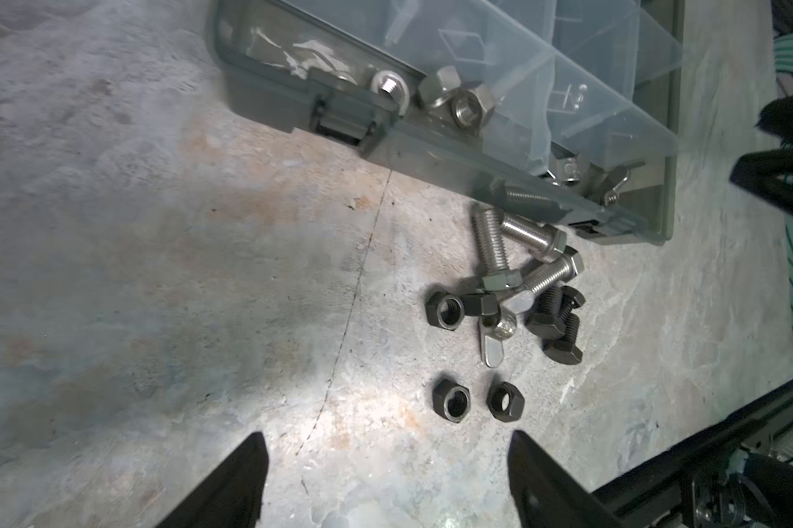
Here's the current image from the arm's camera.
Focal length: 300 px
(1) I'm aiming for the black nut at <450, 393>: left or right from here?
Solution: right
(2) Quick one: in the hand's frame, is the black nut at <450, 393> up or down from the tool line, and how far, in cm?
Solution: 5.5 down
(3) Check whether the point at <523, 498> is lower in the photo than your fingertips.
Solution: yes
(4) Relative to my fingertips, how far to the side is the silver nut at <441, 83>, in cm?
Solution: 3.2 to the right
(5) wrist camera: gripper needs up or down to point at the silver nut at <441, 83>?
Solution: up
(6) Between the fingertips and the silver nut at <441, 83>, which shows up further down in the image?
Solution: the fingertips
